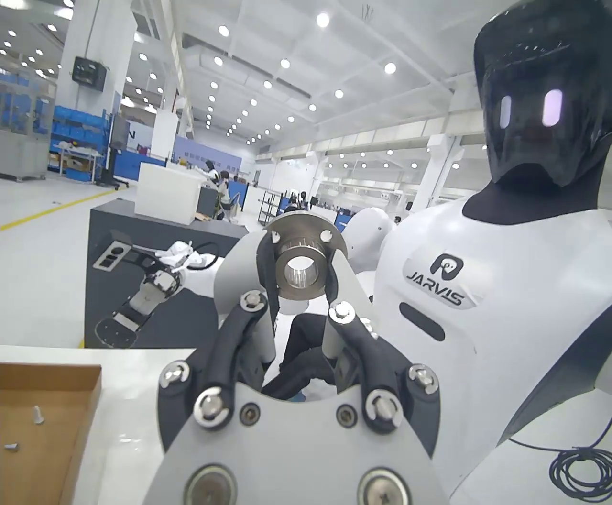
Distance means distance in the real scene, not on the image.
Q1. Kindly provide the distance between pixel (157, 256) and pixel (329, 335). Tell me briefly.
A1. They're about 475 millimeters apart.

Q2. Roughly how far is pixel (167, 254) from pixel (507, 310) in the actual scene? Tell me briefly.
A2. About 556 millimeters, straight-line.

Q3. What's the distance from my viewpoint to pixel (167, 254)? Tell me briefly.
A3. Roughly 482 millimeters.

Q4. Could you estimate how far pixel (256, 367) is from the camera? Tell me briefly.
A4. Maybe 89 millimeters.

